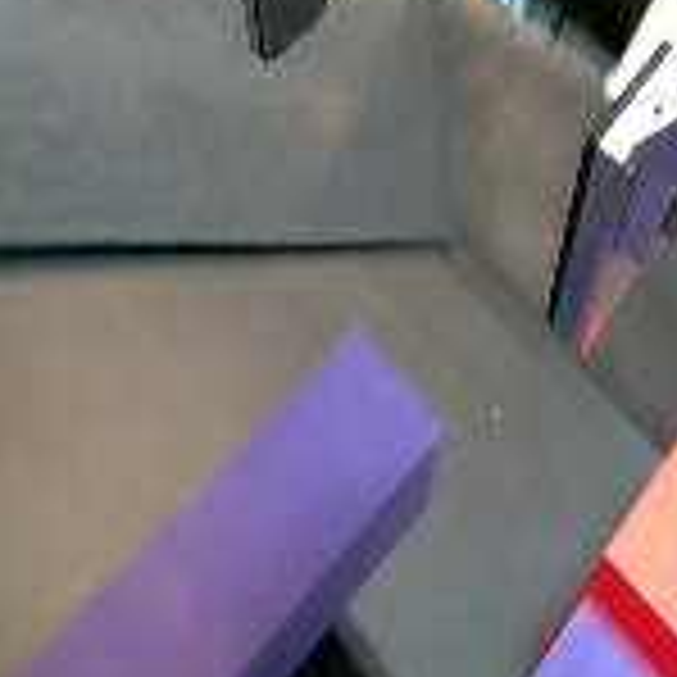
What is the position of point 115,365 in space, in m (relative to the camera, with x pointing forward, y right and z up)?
(0.280, -0.086, -0.008)

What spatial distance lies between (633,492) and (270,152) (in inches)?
11.23

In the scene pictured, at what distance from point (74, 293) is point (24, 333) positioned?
3.4 cm

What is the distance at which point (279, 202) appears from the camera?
418mm

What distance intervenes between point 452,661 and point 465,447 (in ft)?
0.416

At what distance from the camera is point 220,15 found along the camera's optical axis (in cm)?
39.5

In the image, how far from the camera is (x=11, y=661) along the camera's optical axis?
0.185 metres

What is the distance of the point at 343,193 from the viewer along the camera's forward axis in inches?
18.61

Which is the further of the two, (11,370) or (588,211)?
(11,370)

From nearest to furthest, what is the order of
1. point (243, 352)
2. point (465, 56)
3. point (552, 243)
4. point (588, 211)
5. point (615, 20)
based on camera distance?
point (588, 211) → point (243, 352) → point (552, 243) → point (465, 56) → point (615, 20)

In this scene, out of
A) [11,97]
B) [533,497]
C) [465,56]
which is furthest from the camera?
[465,56]

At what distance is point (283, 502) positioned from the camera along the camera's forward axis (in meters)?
0.155

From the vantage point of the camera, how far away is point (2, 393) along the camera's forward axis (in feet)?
0.795

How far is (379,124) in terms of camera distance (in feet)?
1.706

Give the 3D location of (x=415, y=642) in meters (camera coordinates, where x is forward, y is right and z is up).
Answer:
(0.263, 0.029, -0.084)

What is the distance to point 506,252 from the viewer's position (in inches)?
22.70

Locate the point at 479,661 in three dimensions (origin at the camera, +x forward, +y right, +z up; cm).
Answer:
(27.3, 5.4, -9.3)

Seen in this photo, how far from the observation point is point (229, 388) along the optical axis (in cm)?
30.8

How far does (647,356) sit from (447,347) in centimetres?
18.0

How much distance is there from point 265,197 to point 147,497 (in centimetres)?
19.5

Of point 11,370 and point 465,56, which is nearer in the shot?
point 11,370

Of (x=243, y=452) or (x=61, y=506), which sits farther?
(x=61, y=506)

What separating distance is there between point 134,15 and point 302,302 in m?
0.139
